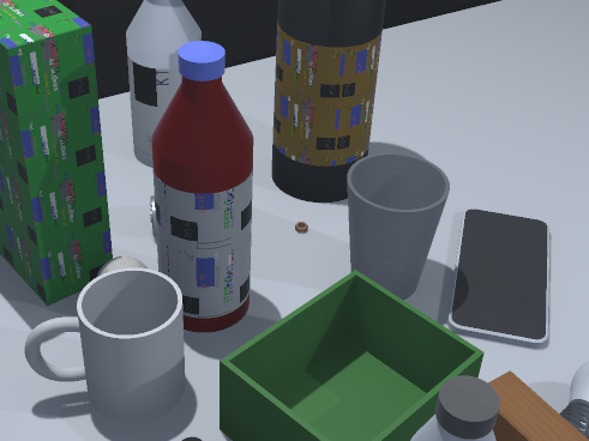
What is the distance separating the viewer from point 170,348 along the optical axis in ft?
2.003

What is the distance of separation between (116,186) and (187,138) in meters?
0.255

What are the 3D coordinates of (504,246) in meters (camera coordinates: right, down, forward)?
(0.178, 0.022, 0.792)

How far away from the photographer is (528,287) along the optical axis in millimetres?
751

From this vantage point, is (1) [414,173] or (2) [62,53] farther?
(1) [414,173]

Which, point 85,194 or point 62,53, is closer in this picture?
point 62,53

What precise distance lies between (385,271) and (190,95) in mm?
213

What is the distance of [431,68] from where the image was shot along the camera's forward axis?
3.452ft

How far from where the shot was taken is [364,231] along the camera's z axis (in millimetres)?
700

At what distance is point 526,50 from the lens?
3.606 ft

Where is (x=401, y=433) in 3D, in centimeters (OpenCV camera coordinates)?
(6.5, 12.9, 56.6)

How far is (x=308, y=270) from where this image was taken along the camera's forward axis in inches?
30.22

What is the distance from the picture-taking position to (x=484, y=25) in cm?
114.7

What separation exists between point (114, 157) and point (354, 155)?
0.230 m

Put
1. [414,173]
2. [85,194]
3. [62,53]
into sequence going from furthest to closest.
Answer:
[414,173], [85,194], [62,53]

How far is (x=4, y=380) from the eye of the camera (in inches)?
25.92

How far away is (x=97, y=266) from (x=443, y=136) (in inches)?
15.26
